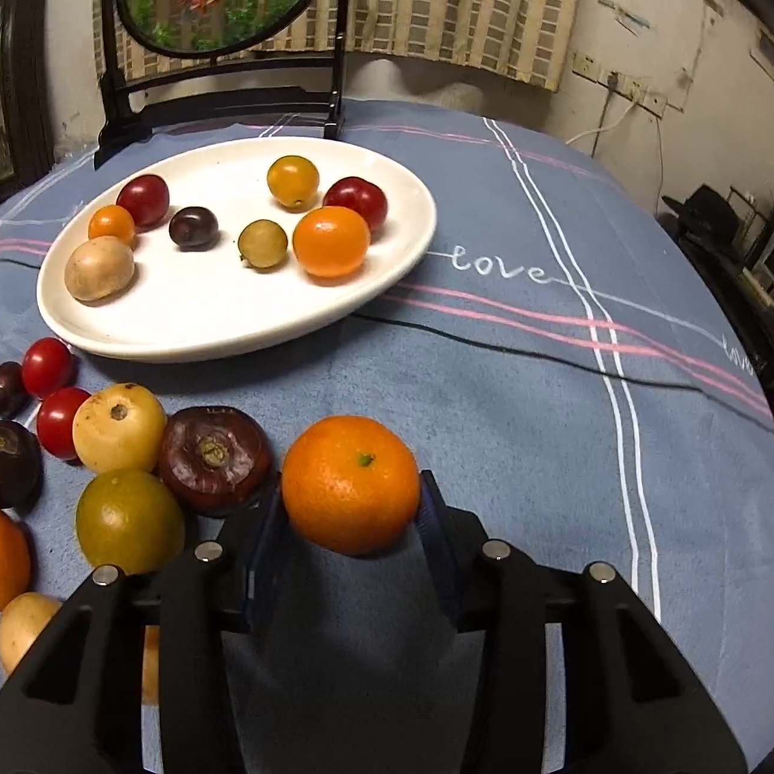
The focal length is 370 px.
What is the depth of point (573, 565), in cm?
11.2
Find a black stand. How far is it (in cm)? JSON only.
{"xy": [125, 127], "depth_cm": 36.8}
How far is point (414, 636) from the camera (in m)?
0.10
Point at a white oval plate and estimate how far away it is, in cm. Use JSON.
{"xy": [202, 305], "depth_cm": 17.8}
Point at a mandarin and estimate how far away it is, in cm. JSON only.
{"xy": [350, 474], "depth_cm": 9.9}
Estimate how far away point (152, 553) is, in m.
0.09
